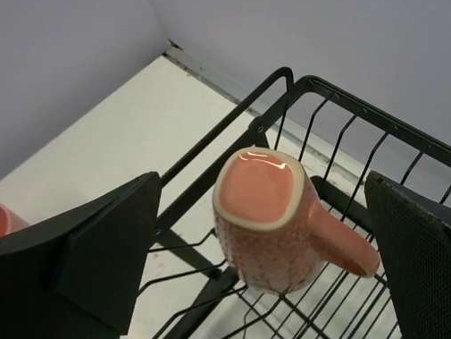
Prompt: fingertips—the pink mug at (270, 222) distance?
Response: 0.026 metres

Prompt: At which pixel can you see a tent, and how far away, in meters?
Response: No tent in view, so I can't say.

